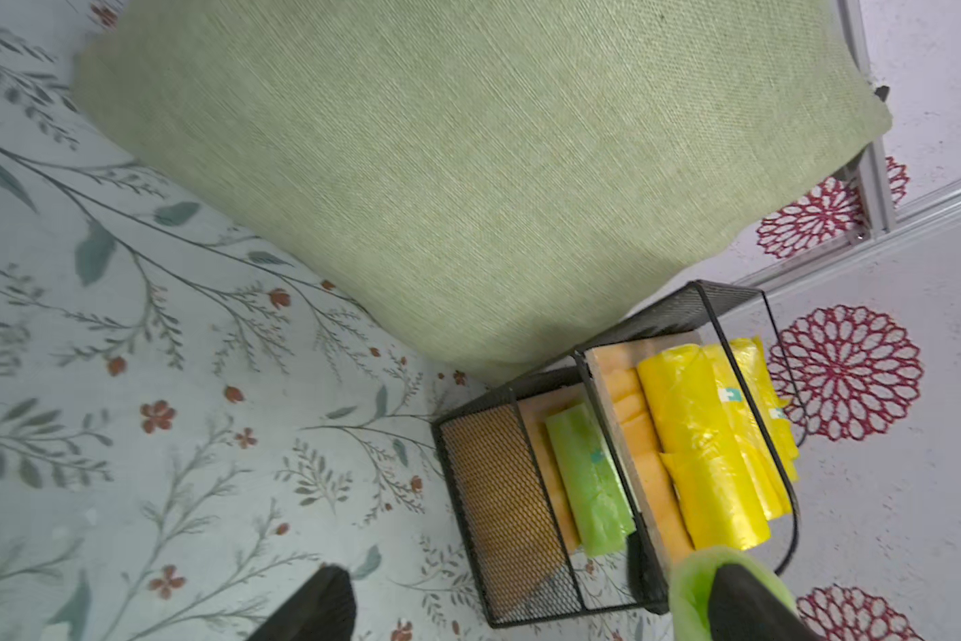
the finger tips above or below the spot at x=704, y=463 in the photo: below
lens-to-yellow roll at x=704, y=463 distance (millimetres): 308
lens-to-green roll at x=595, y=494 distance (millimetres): 447
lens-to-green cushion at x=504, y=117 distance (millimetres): 232
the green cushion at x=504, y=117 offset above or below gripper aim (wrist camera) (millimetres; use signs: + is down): -74
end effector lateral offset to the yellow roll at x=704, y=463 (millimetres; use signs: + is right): 109
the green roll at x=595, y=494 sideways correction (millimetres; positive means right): 51
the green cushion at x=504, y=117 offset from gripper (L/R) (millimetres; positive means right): -20
